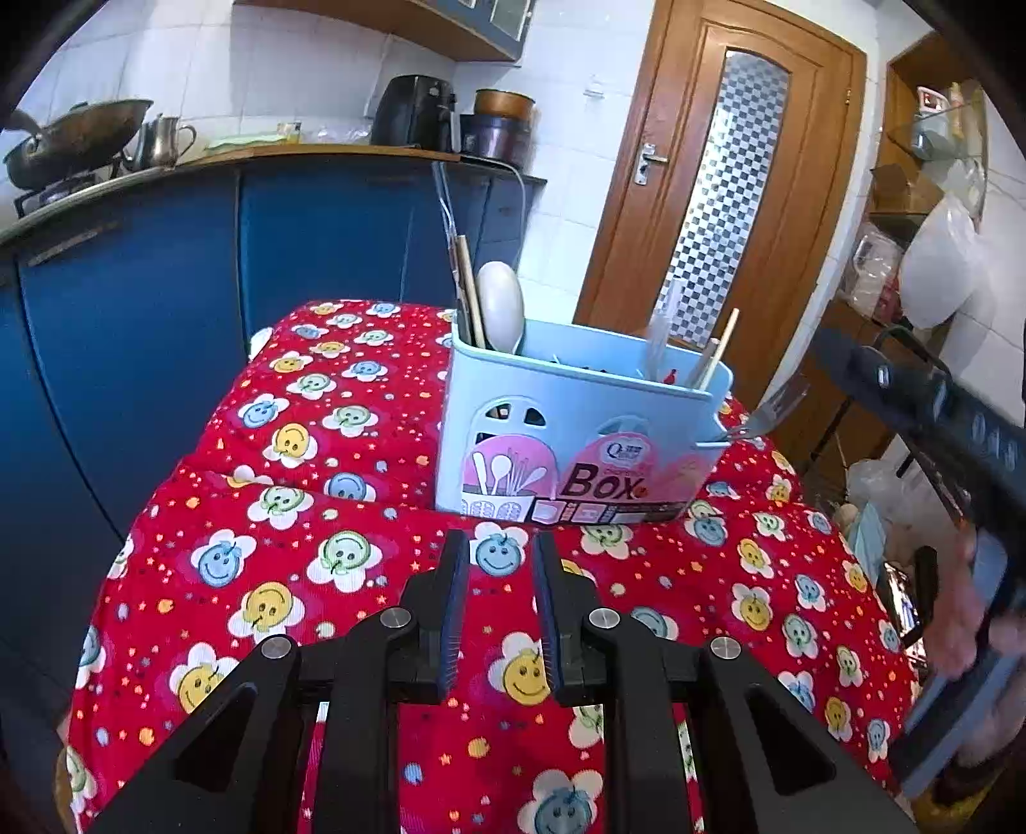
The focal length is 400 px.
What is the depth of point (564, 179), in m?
1.303
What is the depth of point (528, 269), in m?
1.570
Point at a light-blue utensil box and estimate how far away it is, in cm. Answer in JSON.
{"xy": [557, 432], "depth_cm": 20.6}
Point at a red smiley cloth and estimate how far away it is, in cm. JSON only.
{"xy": [753, 566], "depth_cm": 24.0}
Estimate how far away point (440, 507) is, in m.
0.247
